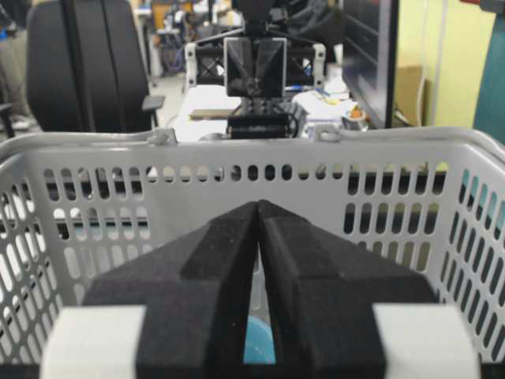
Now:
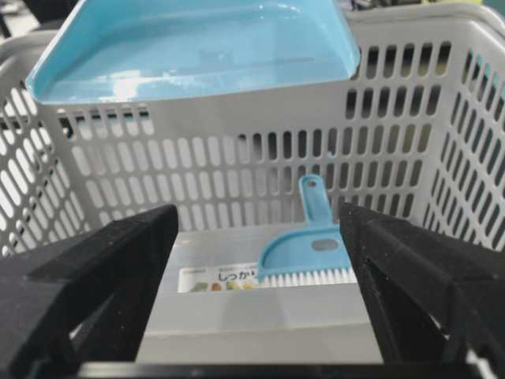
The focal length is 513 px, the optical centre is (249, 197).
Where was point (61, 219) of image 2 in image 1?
[43, 321]
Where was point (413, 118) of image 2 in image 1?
[412, 236]
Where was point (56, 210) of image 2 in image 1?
[39, 312]
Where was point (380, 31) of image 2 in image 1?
[378, 149]
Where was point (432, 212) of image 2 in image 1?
hidden
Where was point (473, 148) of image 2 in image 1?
[474, 267]
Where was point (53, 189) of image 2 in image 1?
[39, 290]
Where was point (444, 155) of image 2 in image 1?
[444, 275]
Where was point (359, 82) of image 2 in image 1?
[357, 197]
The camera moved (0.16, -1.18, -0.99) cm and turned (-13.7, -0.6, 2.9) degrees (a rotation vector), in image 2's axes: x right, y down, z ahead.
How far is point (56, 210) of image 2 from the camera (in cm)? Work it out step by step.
Match in image 1: (39, 312)
Lens distortion: small
Without the rotation = (39, 312) rotated by (13.7, 0.6, -2.9) degrees = (54, 197)
Shift in y = 197 - 210 = -13 px
Pixels from centre = 197 - 197 = 0 px
Depth = (focal length · move down - pixels from centre · move ahead) / shift = (513 · (-1.18) - 0 · (-0.99)) / (-13) = (-605.34 - 0) / (-13) = -605.34 / (-13) = 46.6 cm
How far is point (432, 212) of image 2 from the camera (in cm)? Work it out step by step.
Match in image 1: hidden, so can't triangulate
Depth by eye ≈ 49.8 cm
